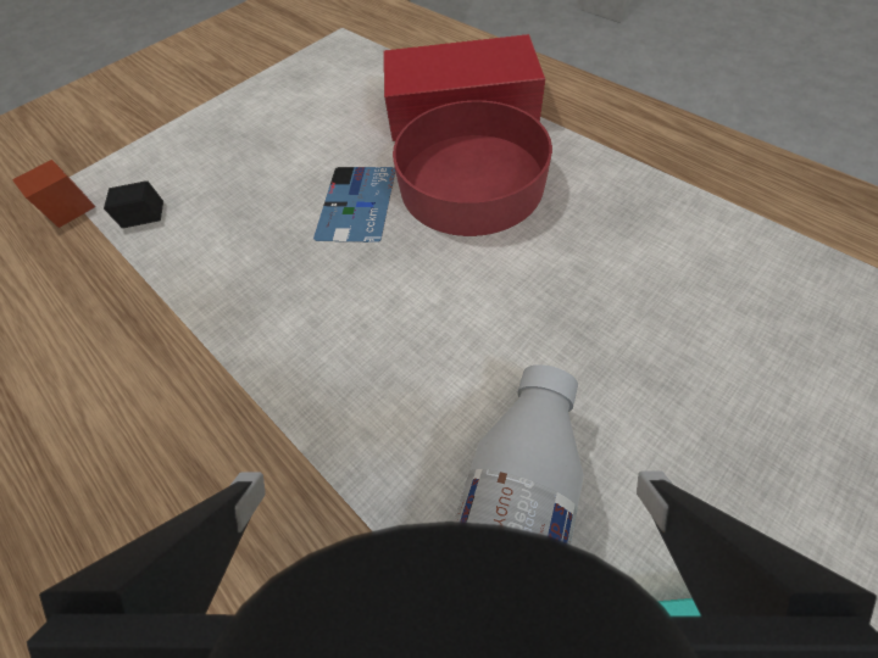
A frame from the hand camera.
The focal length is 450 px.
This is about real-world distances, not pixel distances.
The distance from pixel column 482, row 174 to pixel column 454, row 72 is 3.7 inches.
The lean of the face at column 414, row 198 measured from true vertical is 2°.
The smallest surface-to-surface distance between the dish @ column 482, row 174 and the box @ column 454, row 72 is 0.2 inches.
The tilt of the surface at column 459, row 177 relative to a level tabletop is 0°.
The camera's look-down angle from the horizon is 58°.
